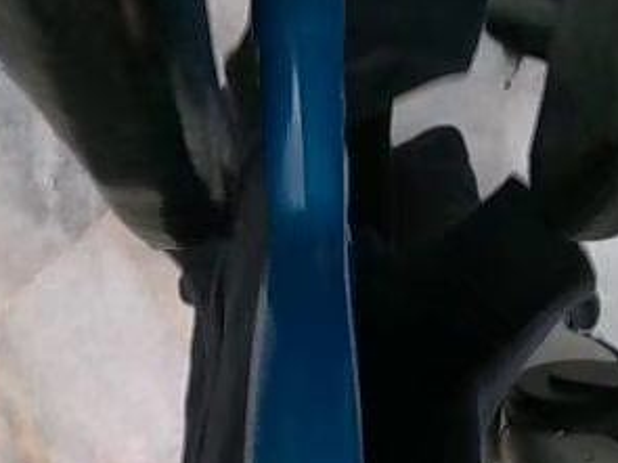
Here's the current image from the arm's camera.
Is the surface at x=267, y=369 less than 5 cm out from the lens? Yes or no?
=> no
